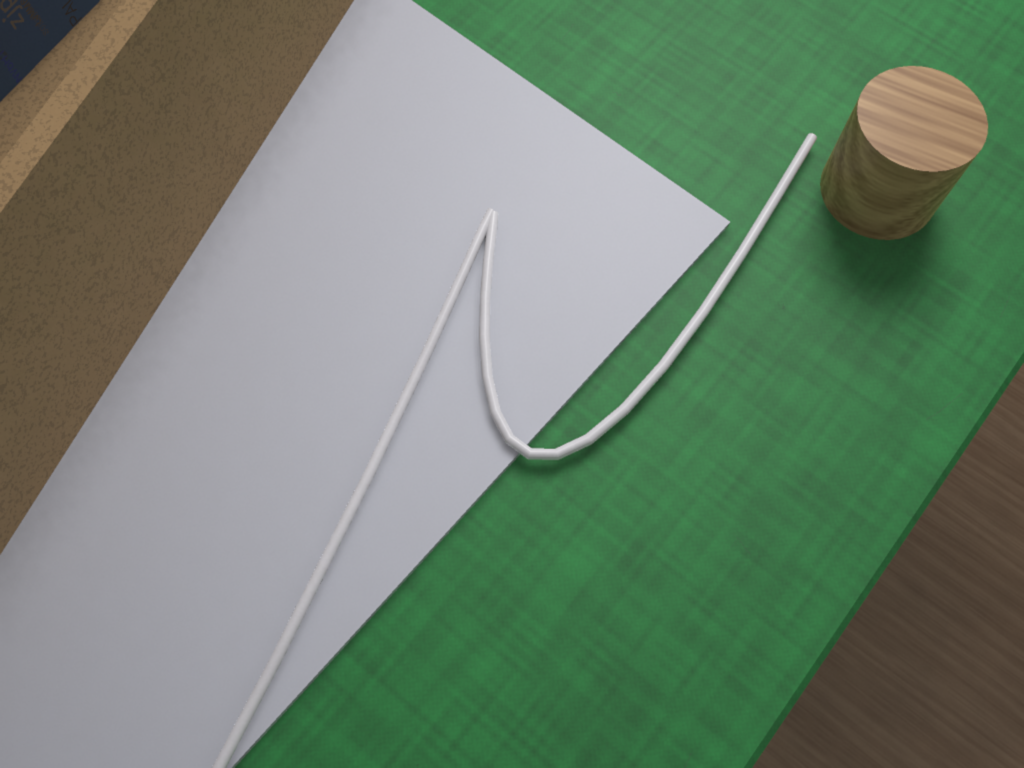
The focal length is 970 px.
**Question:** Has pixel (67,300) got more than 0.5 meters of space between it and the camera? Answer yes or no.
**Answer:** no

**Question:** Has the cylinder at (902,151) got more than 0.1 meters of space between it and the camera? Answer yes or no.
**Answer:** yes

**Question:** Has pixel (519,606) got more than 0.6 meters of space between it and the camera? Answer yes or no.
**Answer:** no

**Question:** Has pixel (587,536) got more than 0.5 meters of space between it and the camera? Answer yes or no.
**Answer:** no

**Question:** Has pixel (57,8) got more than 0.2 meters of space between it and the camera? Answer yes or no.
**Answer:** yes

